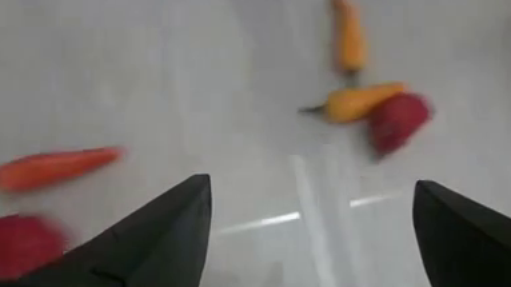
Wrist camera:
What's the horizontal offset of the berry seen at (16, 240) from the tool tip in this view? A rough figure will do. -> left: 5 inches
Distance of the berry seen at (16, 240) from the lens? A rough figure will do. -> 7 inches
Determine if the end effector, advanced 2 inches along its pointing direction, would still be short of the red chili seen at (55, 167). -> yes
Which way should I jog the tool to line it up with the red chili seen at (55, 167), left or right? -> left
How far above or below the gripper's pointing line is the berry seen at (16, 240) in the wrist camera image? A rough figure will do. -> down: 2 inches
